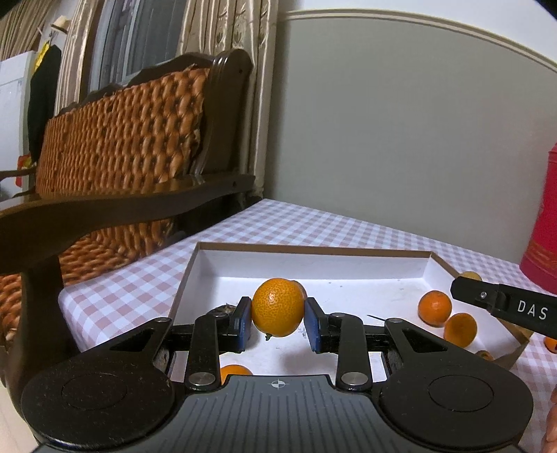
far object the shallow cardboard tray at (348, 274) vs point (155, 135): point (155, 135)
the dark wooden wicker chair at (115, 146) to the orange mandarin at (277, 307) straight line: 79.4 cm
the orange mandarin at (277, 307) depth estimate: 14.0 cm
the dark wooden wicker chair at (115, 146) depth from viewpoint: 65.7 cm
